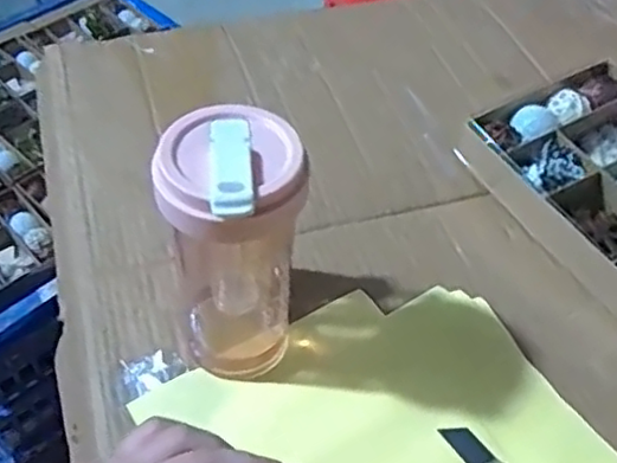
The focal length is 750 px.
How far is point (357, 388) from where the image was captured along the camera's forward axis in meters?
0.493

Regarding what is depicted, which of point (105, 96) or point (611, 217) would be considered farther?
point (105, 96)

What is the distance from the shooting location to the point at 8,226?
1.013 m

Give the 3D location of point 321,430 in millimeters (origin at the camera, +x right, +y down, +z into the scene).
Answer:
(8, 127, 473)

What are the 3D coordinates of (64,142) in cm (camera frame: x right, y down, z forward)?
(-21.7, -7.9, 66.1)

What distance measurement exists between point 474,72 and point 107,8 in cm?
91.6

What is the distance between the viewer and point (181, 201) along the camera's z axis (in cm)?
38.0

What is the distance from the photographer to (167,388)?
494 millimetres

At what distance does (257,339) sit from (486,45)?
0.382 metres

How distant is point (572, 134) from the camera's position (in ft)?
2.119

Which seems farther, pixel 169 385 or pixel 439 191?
pixel 439 191

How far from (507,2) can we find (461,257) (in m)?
0.322

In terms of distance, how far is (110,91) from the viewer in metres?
0.697

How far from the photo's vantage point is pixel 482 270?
1.878 feet

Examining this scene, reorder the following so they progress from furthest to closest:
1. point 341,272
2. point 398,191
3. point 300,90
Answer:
1. point 300,90
2. point 398,191
3. point 341,272

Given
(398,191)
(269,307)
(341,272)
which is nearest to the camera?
(269,307)

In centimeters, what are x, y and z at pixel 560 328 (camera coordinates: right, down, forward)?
(18.2, 7.0, 54.3)

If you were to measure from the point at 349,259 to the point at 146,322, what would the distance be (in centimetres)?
15.9

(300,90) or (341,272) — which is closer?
(341,272)

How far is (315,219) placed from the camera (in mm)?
602

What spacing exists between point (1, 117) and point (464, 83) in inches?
31.37

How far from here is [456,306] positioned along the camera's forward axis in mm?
544
